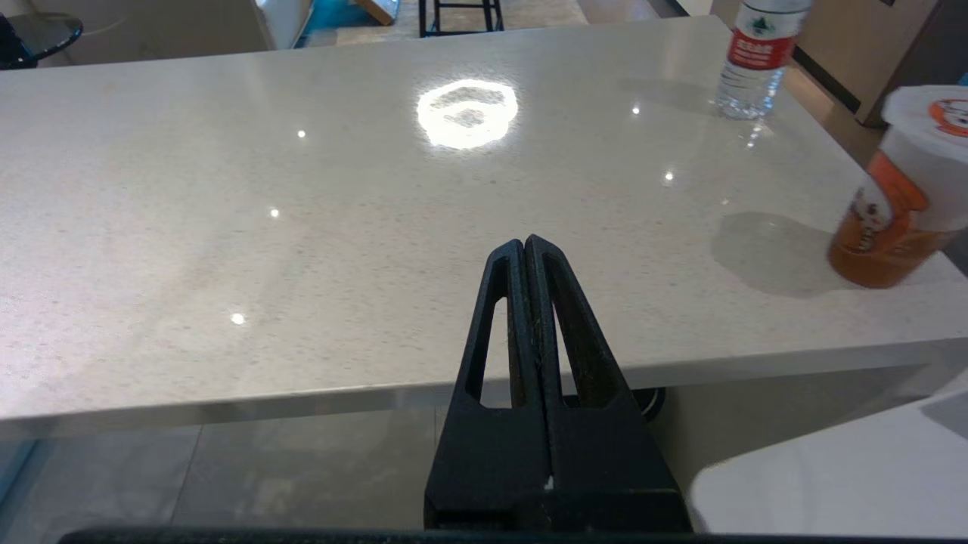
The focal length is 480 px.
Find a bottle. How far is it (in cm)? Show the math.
Location: (757, 57)
Endpoints: (729, 45), (787, 65)
Apparent size = sqrt((787 - 729)^2 + (65 - 45)^2) = 61 px
Actual size ≈ 6.2 cm
Distance = focal length * actual size / apparent size = 480 * 6.2 / 61 = 48.8 cm
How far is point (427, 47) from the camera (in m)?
0.711
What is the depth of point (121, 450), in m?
1.193
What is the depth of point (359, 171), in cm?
52.0
